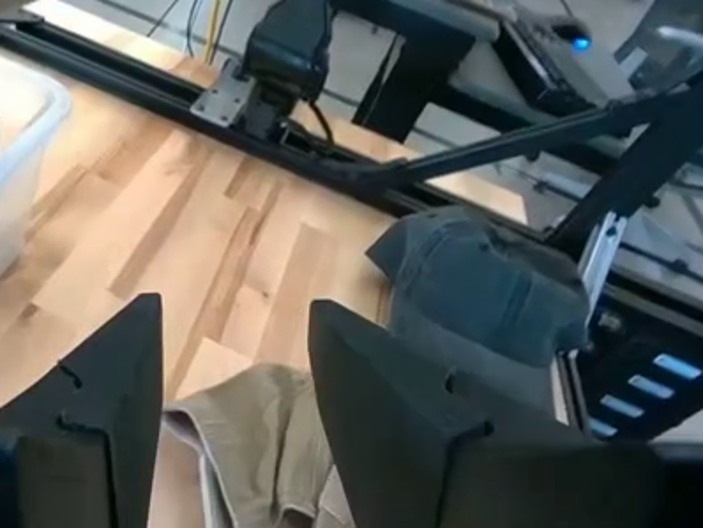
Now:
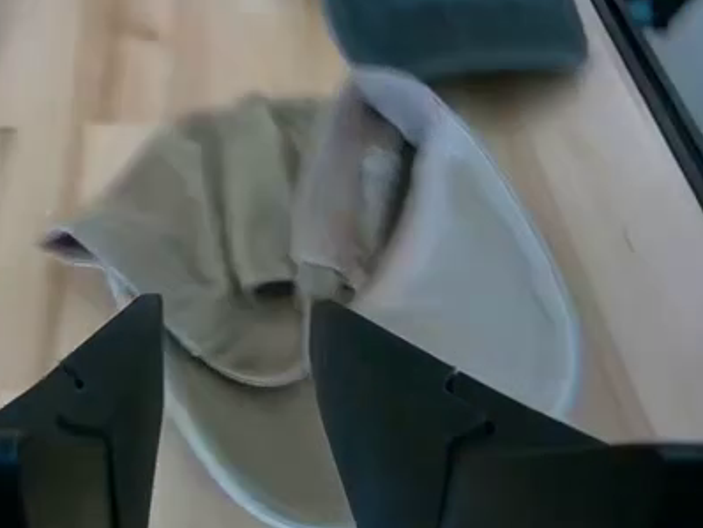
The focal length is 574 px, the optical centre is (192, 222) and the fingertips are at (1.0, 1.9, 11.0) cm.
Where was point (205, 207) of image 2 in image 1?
[273, 437]
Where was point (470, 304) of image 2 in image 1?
out of view
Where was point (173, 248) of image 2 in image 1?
[242, 454]
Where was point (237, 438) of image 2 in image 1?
out of view
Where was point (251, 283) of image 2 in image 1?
[286, 506]
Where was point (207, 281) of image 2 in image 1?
[258, 490]
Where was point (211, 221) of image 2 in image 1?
[274, 448]
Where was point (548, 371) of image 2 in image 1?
out of view
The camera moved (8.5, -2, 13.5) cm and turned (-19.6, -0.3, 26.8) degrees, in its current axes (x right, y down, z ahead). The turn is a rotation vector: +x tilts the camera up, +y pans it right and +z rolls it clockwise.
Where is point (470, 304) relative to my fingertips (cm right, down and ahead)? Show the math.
In image 1: out of view, so can't triangulate
Depth ≈ 24.5 cm
Right of the camera = (x - centre x) * depth / focal length = (470 - 192) * 24.5 / 574 = 11.9 cm
Down from the camera = (y - centre y) * depth / focal length = (304 - 222) * 24.5 / 574 = 3.5 cm
From the fingertips = (right, down, depth) - fingertips = (11.9, 3.5, 24.5) - (1.0, 1.9, 11.0) = (10.9, 1.6, 13.5) cm
Would closing now pinch that exact spot? no
